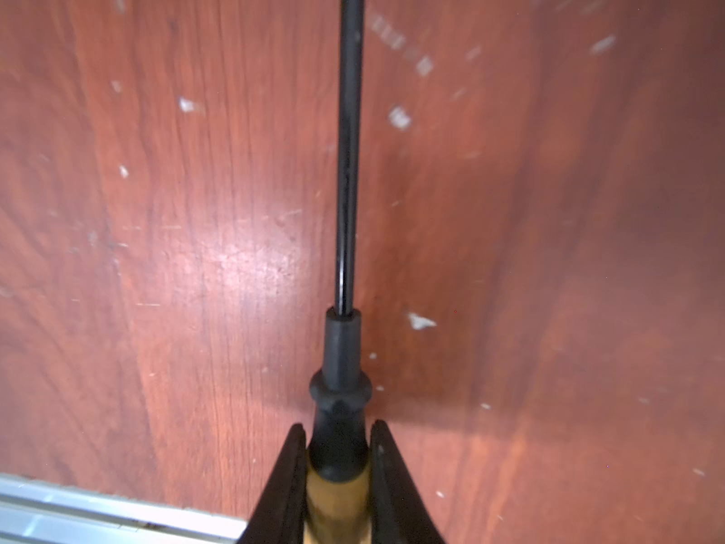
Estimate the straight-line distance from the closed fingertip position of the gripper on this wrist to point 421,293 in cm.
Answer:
5.0

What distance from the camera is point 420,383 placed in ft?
0.35

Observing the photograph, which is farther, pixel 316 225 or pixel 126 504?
pixel 126 504

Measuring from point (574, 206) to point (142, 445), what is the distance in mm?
178

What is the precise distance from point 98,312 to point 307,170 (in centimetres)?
9.2

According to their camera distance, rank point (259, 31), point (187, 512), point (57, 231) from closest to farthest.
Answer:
point (259, 31) < point (57, 231) < point (187, 512)

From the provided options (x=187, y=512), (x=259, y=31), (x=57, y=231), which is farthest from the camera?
(x=187, y=512)

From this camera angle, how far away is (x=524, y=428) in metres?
0.11

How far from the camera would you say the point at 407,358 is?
0.10m

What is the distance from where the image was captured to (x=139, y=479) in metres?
0.13

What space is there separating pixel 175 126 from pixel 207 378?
81 millimetres

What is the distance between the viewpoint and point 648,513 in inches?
4.86

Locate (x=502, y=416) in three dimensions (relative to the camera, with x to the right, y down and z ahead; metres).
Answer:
(0.048, 0.047, 0.111)

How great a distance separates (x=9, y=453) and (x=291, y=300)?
0.535 ft

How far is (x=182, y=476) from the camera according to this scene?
0.13 m

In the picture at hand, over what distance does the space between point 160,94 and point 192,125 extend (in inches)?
0.44

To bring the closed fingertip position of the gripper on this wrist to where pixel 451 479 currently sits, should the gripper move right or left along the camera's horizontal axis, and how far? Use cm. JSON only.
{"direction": "right", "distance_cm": 4.2}

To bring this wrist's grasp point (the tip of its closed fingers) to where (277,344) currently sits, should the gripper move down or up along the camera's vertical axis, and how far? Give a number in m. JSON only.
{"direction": "up", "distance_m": 0.025}

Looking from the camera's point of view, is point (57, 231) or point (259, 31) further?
point (57, 231)

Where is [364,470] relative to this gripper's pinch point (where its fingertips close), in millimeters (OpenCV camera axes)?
(9, -2, -17)

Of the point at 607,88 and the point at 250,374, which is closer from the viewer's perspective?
the point at 607,88

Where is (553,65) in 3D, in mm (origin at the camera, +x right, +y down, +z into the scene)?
(45, -46, 75)

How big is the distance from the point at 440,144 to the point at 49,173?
4.66 inches

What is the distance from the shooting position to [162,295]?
10.0 cm

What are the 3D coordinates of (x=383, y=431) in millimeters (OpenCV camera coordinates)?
(5, 38, 80)

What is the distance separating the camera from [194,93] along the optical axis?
7.9 cm

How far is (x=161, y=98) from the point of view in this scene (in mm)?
79
